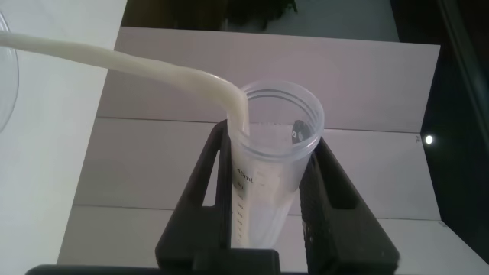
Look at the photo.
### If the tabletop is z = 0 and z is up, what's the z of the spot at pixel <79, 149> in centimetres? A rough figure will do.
approximately 0cm

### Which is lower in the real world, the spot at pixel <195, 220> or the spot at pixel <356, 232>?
the spot at pixel <195, 220>

